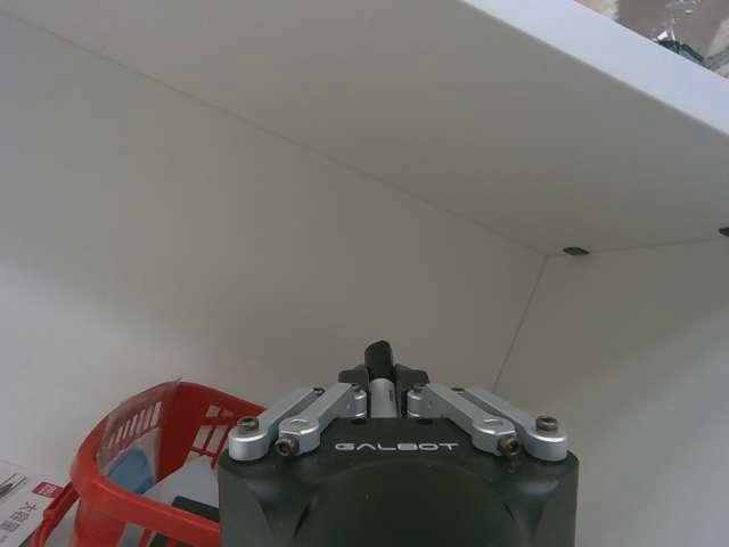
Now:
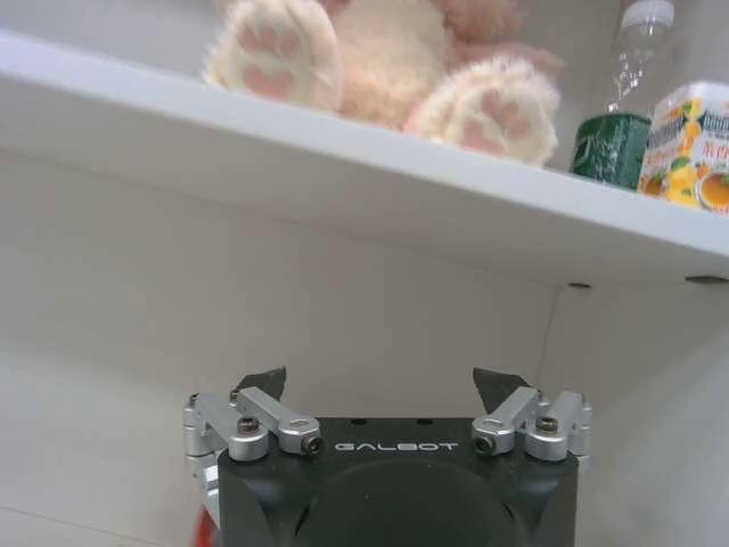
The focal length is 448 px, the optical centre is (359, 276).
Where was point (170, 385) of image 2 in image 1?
[95, 296]
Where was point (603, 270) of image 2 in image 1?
[617, 221]
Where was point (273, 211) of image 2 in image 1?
[249, 111]
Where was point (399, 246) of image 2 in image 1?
[385, 181]
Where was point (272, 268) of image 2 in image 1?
[238, 182]
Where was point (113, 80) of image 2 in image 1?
out of view
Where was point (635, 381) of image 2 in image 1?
[631, 351]
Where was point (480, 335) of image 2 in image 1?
[456, 296]
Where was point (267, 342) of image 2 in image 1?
[217, 265]
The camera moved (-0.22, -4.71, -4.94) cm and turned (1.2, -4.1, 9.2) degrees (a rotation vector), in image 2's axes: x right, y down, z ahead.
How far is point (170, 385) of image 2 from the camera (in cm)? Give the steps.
In image 1: (95, 296)
Lens distortion: small
With the camera's turn undone = (95, 296) rotated by (-1.2, 4.1, -9.2) degrees = (143, 342)
Shift in y = 342 - 385 = -43 px
Pixels from centre = 342 - 276 = 66 px
Depth = (focal length * move down - pixels from centre * move ahead) / shift = (448 * (-4.71) - 66 * (-4.94)) / (-43) = (-2110.08 - (-326.04)) / (-43) = -1784.04 / (-43) = 41.5 cm
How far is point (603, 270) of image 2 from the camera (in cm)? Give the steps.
In image 1: (617, 221)
Lens distortion: small
With the camera's turn undone = (617, 221) rotated by (-1.2, 4.1, -9.2) degrees = (648, 183)
Shift in y = 183 - 270 = -87 px
Pixels from centre = 183 - 276 = -93 px
Depth = (focal length * move down - pixels from centre * move ahead) / shift = (448 * (-4.71) - (-93) * (-4.94)) / (-87) = (-2110.08 - 459.42) / (-87) = -2569.5 / (-87) = 29.5 cm
